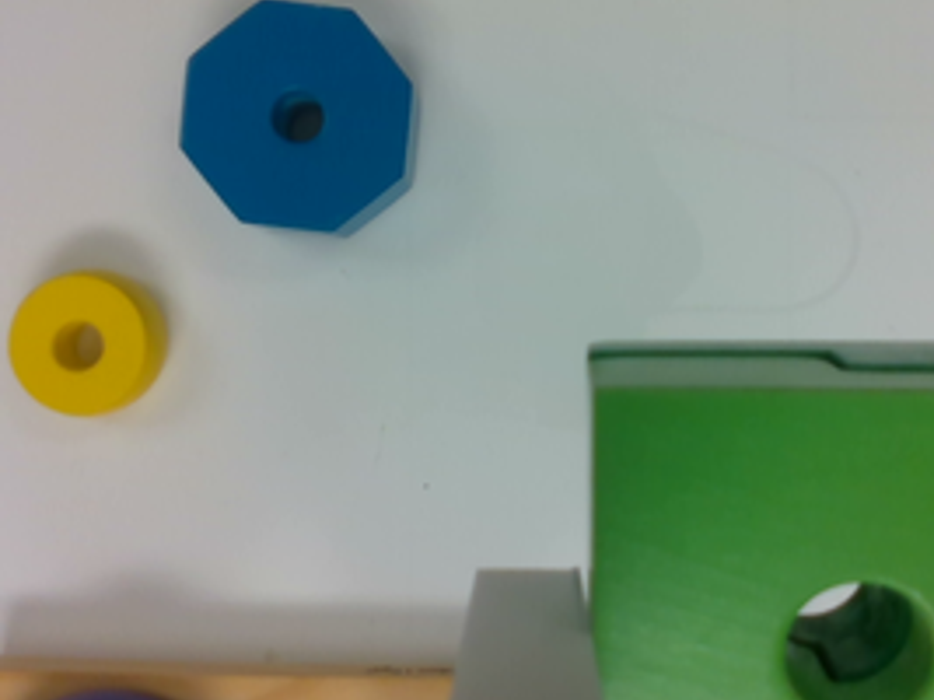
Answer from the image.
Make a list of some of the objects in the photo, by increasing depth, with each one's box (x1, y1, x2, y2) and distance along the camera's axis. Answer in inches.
1. blue octagonal block: [182, 0, 413, 234], 14.0 in
2. yellow round ring: [10, 273, 168, 416], 14.2 in

